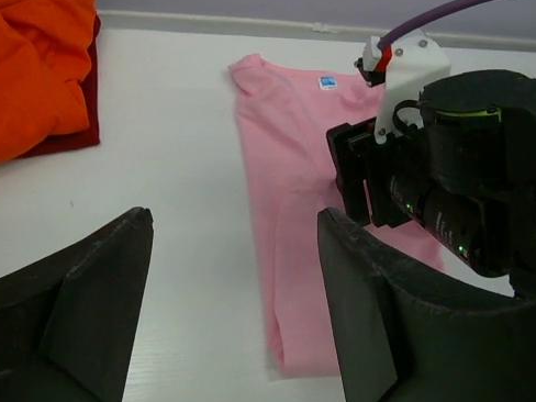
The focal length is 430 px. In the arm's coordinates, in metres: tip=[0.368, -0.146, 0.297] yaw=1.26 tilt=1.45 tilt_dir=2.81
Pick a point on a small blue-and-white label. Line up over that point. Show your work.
Small blue-and-white label: pixel (328, 82)
Going straight down, the gripper lands at: (189, 350)
Offset right in the picture ≈ 0.158 m
Offset up in the picture ≈ 0.330 m
Picture right, in the arm's axes = (cos(yaw), sin(yaw)) = (cos(1.26), sin(1.26)) = (0.306, 0.952)
Picture up, in the arm's axes = (-sin(yaw), cos(yaw)) = (-0.952, 0.306)
Move = offset right * picture right + offset up * picture up = 0.158 * (0.306, 0.952) + 0.330 * (-0.952, 0.306) = (-0.266, 0.251) m
Goal = tip + move = (0.368, -0.146) + (-0.266, 0.251) = (0.102, 0.105) m
Length of the move = sqrt((-0.266)^2 + 0.251^2) = 0.366 m
Lined up before the move (within 0.02 m)? 0.366 >= 0.02, so no
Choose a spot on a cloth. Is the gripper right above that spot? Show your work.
Cloth: pixel (289, 108)
Going straight down, the gripper lands at: (189, 350)
Offset right in the picture ≈ 0.102 m
Offset up in the picture ≈ 0.278 m
Picture right, in the arm's axes = (cos(yaw), sin(yaw)) = (cos(1.26), sin(1.26)) = (0.306, 0.952)
Picture up, in the arm's axes = (-sin(yaw), cos(yaw)) = (-0.952, 0.306)
Move = offset right * picture right + offset up * picture up = 0.102 * (0.306, 0.952) + 0.278 * (-0.952, 0.306) = (-0.233, 0.182) m
Goal = tip + move = (0.368, -0.146) + (-0.233, 0.182) = (0.135, 0.036) m
Length of the move = sqrt((-0.233)^2 + 0.182^2) = 0.296 m
Lined up (within 0.02 m)? 0.296 >= 0.02, so no
